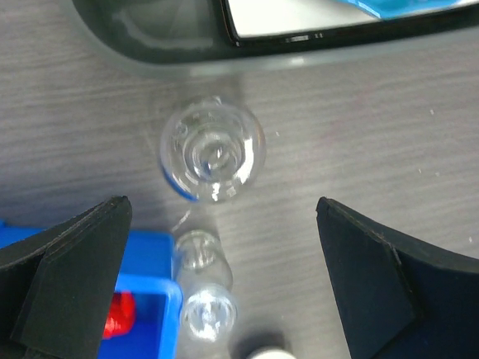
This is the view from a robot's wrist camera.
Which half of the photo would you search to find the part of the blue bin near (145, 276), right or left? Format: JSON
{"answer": "left"}
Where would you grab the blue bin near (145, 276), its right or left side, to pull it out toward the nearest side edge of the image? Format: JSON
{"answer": "left"}
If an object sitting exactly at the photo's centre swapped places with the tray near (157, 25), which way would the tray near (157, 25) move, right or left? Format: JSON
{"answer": "right"}
